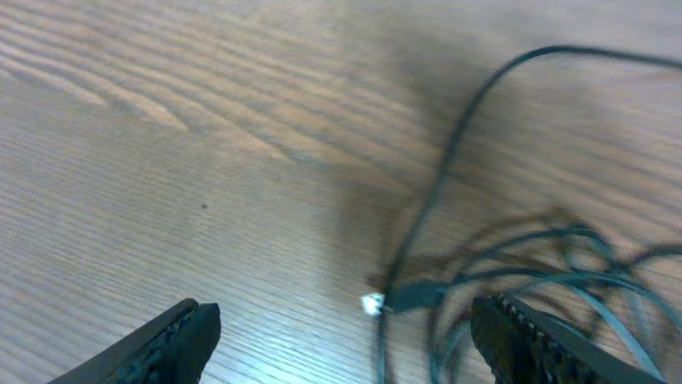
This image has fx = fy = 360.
Operator: I'd like the distance from the camera to the surface at (285,366).
Robot: 0.202 metres
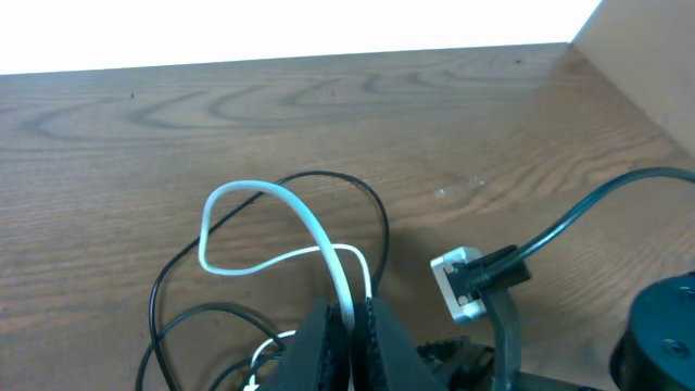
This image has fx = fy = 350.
Operator: I'd like the distance from the camera to the surface at (304,312).
Robot: 0.350 metres
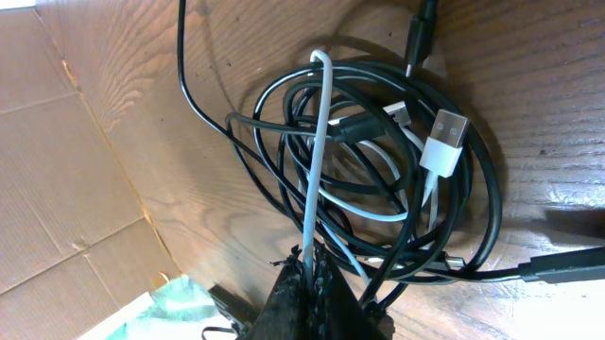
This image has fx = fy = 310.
Operator: I'd like the distance from the camera to the surface at (271,46).
Robot: 0.192 metres
